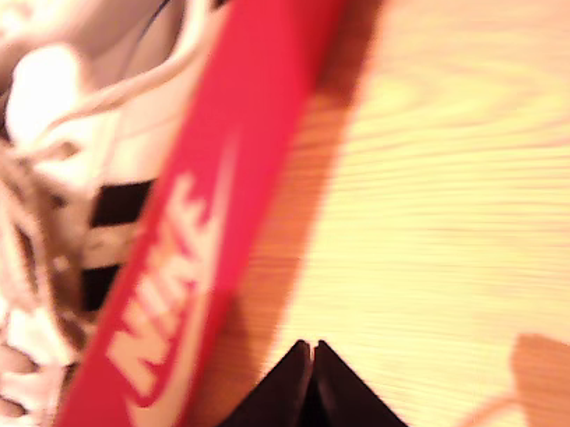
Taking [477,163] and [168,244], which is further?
[477,163]

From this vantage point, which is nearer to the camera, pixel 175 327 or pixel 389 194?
pixel 175 327

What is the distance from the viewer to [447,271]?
23.6 cm

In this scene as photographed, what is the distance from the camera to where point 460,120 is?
0.848 feet

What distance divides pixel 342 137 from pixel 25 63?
130mm

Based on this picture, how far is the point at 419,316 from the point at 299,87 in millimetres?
107

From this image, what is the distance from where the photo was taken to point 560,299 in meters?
0.218

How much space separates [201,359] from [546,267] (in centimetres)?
13.4

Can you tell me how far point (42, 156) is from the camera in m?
0.189

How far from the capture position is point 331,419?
0.317 ft

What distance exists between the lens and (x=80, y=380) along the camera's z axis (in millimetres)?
181

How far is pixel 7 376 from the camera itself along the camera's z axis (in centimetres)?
20.3

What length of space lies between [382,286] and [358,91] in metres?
0.092

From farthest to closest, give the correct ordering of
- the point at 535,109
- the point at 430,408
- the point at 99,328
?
the point at 535,109
the point at 430,408
the point at 99,328

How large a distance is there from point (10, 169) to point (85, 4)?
0.194ft

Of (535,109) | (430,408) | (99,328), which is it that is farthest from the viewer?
(535,109)

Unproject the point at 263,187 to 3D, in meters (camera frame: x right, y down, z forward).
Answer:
(-0.009, -0.011, 0.263)

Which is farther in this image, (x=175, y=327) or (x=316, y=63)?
(x=316, y=63)

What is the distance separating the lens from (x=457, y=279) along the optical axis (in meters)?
0.234

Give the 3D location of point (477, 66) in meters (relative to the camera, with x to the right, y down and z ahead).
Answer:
(0.080, -0.062, 0.265)

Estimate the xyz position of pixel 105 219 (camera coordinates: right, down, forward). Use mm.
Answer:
(-56, 2, 201)

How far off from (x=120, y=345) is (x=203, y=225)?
0.050 m

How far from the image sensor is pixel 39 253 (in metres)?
0.192
